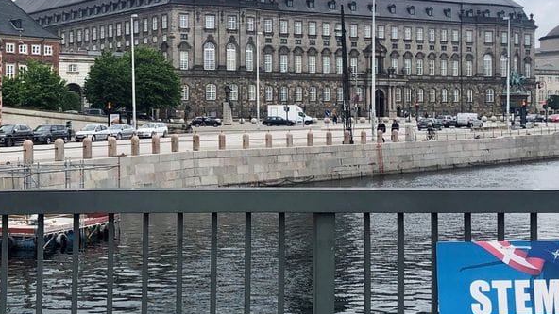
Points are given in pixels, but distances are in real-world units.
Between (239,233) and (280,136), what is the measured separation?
4587cm

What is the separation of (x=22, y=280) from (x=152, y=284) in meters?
3.53

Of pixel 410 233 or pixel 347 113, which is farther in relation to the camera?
pixel 347 113

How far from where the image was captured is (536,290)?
470 centimetres

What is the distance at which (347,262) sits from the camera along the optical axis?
29.2 m

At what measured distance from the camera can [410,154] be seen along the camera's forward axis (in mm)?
71599

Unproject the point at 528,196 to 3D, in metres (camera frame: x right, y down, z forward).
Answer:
(1.11, 0.18, 4.84)

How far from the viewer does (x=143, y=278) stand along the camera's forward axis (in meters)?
4.94

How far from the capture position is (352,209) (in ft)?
15.2

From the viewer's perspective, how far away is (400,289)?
15.8 ft

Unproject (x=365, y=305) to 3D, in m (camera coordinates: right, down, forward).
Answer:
(0.39, 0.68, 4.88)

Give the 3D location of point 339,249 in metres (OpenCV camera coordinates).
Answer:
(1.77, 2.76, 31.79)

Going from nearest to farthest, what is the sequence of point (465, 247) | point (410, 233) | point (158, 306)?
point (465, 247)
point (158, 306)
point (410, 233)

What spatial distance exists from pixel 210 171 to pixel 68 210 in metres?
49.6

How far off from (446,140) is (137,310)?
59416 mm

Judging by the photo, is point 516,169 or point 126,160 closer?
point 126,160

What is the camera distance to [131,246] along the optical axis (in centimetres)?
3313

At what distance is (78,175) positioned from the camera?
42.2m

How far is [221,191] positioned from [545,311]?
4.93ft

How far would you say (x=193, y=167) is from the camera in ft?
172

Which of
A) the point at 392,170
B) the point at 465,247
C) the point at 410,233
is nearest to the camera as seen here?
the point at 465,247

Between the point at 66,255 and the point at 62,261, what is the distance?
179 centimetres

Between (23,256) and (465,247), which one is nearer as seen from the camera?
(465,247)
